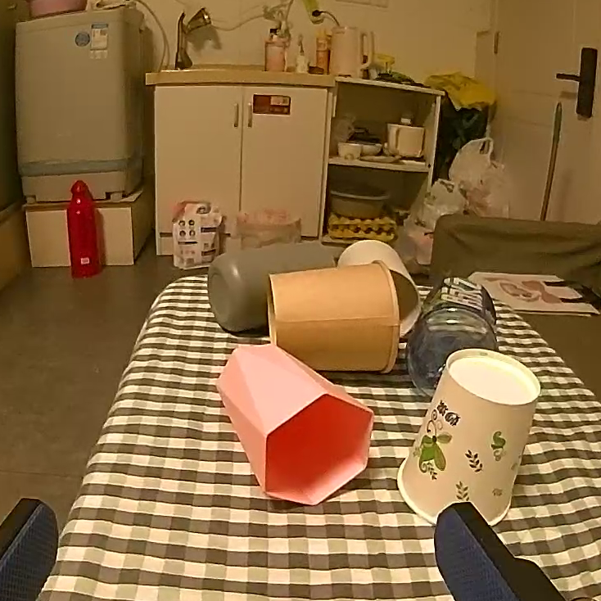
Assuming the pink hexagonal cup stays put, should the brown paper tub seen at (334, 318) be carried down or up in the picture to reach it? Down.
The brown paper tub seen at (334, 318) narrower than 4 centimeters? (Y/N) N.
From this view, does the pink hexagonal cup appear wider than 3 centimeters? (Y/N) Y.
